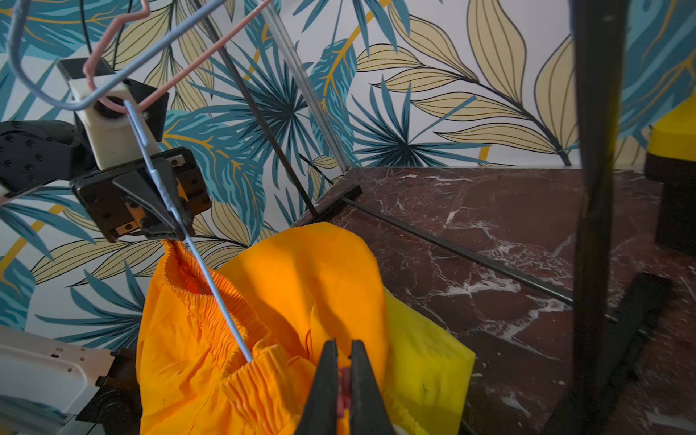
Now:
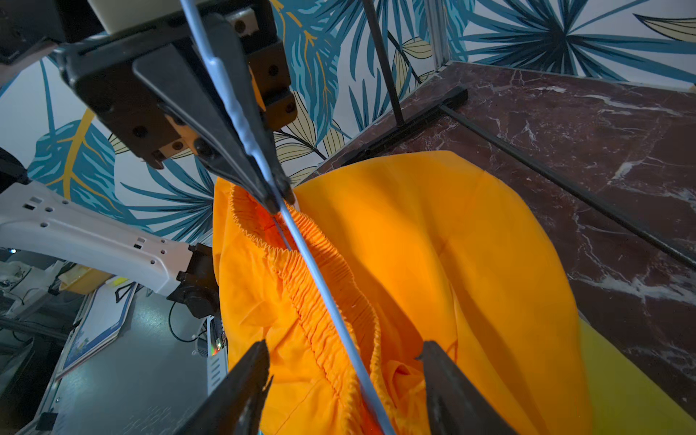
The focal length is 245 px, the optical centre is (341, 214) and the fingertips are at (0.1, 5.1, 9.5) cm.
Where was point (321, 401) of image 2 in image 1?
[219, 395]
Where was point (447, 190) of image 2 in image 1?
[319, 245]
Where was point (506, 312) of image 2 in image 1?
[349, 309]
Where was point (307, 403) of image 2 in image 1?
[208, 403]
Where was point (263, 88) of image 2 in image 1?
[188, 191]
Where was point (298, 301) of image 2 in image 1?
[211, 336]
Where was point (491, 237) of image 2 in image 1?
[342, 266]
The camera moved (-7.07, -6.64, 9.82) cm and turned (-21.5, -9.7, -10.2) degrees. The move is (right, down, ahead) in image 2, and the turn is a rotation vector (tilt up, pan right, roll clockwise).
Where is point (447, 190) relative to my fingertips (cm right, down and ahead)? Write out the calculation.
Match in image 1: (319, 245)
Lens distortion: small
Corrected for the turn = (319, 245) rotated by (21.5, 9.7, 10.2) degrees = (364, 151)
Disparity in x = 364 - 447 = -83 px
Pixels from centre = 364 - 341 = 23 px
Depth = (focal length · move right - pixels from centre · move ahead) / disparity = (245 · (-7.07) - 23 · 9.82) / (-83) = (-1732.15 - 225.86) / (-83) = -1958.01 / (-83) = 23.6 cm
Right of the camera ≈ 10.2 cm
Down from the camera ≈ -2.1 cm
Offset = (right, down, depth) - fingertips = (10.2, -2.1, 23.6) - (0.1, 5.1, 9.5) = (10.1, -7.2, 14.1) cm
Is that point where the fingertips would close? no
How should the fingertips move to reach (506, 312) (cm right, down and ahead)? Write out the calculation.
Match in image 1: (349, 309)
Lens distortion: small
Corrected for the turn = (349, 309) rotated by (21.5, 9.7, 10.2) degrees = (381, 217)
Disparity in x = 381 - 506 = -125 px
Pixels from centre = 381 - 341 = 40 px
Depth = (focal length · move right - pixels from centre · move ahead) / disparity = (245 · (-7.07) - 40 · 9.82) / (-125) = (-1732.15 - 392.8) / (-125) = -2124.95 / (-125) = 17.0 cm
Right of the camera ≈ 11.5 cm
Down from the camera ≈ 6.4 cm
Offset = (right, down, depth) - fingertips = (11.5, 6.4, 17.0) - (0.1, 5.1, 9.5) = (11.4, 1.3, 7.5) cm
Is that point where the fingertips would close? no
